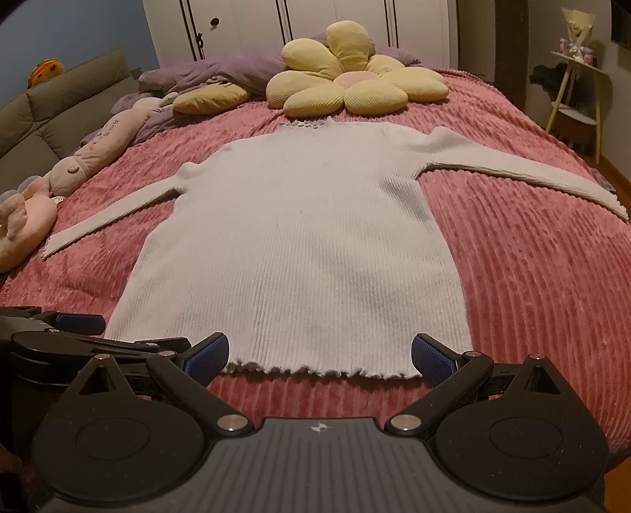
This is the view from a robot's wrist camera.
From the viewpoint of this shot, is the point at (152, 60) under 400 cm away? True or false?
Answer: true
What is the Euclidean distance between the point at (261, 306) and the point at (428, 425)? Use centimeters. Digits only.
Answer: 24.0
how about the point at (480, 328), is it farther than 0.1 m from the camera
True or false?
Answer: true
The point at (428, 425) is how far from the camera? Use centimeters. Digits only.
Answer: 5.5
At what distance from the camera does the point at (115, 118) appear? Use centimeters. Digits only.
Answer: 81.5
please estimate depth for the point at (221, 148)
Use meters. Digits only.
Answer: 0.598
